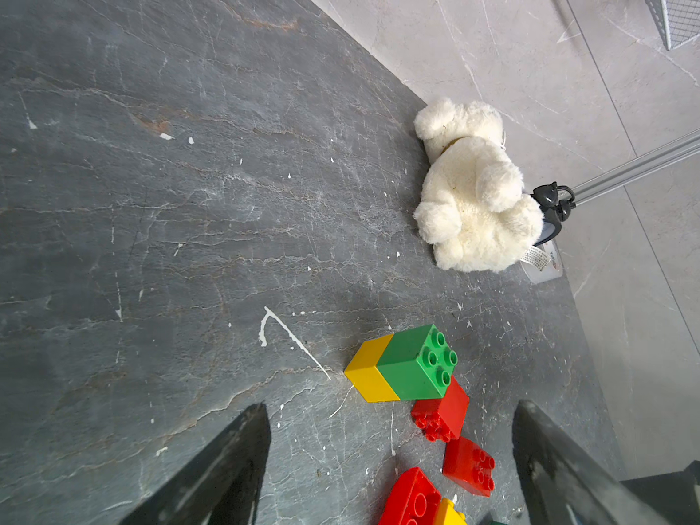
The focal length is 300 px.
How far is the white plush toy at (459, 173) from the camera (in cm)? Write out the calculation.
True span: about 22.6 cm
Edge pixels: (429, 104), (501, 270)
Span in pixels = sqrt((501 - 429)^2 + (270 - 104)^2) = 181 px
Depth = focal length * true span / span in pixels = 300 * 22.6 / 181 = 37.5 cm
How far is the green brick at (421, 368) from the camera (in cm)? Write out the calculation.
True span: about 5.1 cm
Edge pixels: (397, 332), (441, 397)
Span in pixels = sqrt((441 - 397)^2 + (397 - 332)^2) = 78 px
Depth = focal length * true span / span in pixels = 300 * 5.1 / 78 = 19.6 cm
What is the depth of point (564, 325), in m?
0.63
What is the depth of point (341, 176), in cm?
30.7
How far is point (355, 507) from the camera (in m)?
0.21
